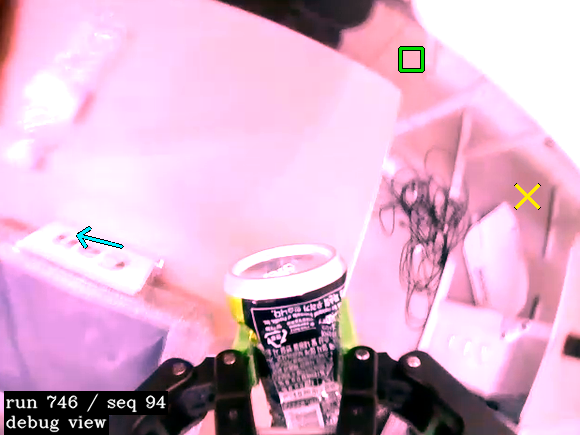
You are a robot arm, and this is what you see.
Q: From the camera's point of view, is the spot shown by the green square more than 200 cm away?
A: Nope
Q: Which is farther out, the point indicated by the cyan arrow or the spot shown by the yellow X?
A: The spot shown by the yellow X
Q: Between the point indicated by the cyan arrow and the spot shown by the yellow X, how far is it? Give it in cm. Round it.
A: Approx. 212 cm
